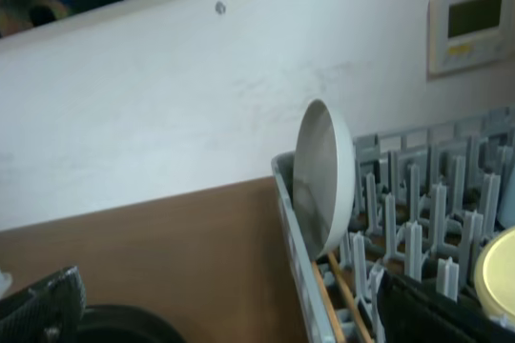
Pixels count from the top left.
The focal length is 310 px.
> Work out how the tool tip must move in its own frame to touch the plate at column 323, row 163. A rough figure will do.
right by 12 centimetres, down by 8 centimetres, forward by 28 centimetres
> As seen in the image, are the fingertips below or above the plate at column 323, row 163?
below
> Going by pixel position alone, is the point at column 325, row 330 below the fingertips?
yes
